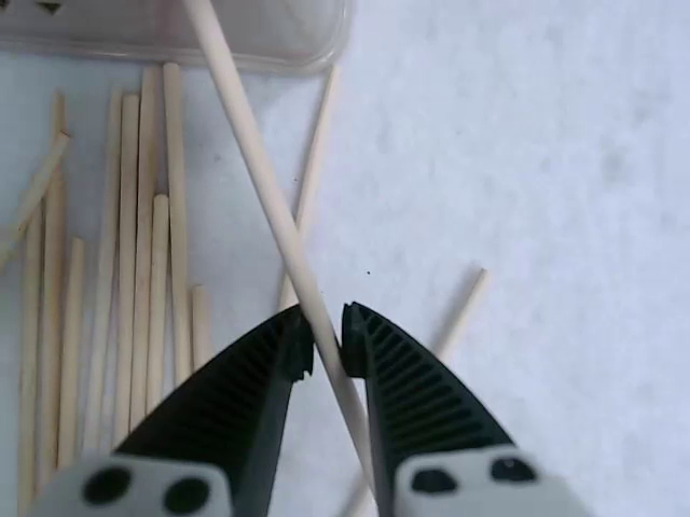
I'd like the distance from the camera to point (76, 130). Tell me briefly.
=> I'd say 170 mm.
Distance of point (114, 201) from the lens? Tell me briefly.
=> Approximately 169 mm.
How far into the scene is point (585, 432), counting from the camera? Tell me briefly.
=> 170 mm from the camera.
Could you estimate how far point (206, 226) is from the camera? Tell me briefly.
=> It's 171 mm away.
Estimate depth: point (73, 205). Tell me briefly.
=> Looks like 171 mm.
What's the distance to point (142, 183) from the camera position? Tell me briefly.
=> Point (142, 183) sits about 168 mm away.
